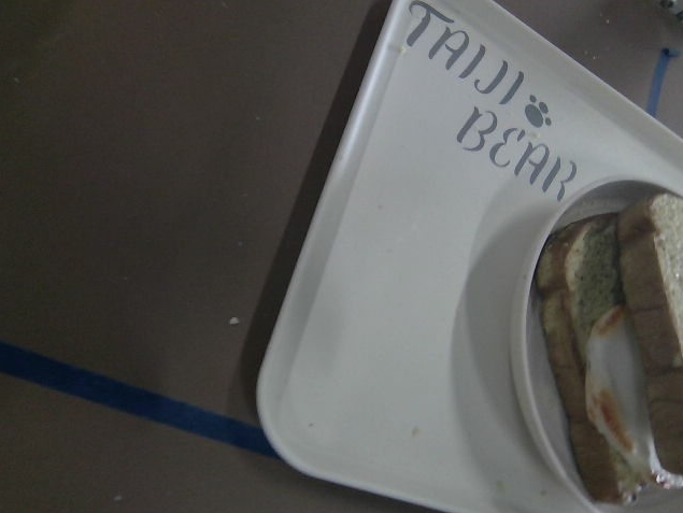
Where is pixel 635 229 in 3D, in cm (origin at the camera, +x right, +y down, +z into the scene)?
(15.2, -1.4, 25.9)

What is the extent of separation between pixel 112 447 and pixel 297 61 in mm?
184

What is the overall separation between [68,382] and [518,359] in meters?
0.205

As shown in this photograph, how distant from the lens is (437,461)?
233 mm

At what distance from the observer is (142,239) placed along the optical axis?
200 mm

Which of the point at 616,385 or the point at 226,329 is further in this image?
the point at 616,385

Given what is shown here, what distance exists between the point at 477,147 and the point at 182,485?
21.6cm

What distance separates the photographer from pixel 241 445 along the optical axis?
200mm

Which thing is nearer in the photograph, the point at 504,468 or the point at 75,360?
the point at 75,360

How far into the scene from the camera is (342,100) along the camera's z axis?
246 millimetres

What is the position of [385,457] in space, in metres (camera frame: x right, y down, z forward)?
(0.020, 0.090, 0.223)

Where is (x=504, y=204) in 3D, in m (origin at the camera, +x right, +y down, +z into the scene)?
(0.090, -0.028, 0.276)

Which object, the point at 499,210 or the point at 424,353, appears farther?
the point at 499,210

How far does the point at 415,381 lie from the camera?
23.6 cm

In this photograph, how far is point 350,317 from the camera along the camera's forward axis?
0.228 m

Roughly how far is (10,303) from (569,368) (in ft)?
0.843

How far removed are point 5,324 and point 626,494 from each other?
0.291 meters

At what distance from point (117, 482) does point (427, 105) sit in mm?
222

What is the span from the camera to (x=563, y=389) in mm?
267

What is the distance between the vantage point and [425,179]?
0.257 m

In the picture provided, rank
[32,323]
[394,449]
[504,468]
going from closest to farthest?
1. [32,323]
2. [394,449]
3. [504,468]

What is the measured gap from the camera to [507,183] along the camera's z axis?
0.279m

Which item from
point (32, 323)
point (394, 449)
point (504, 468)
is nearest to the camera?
point (32, 323)
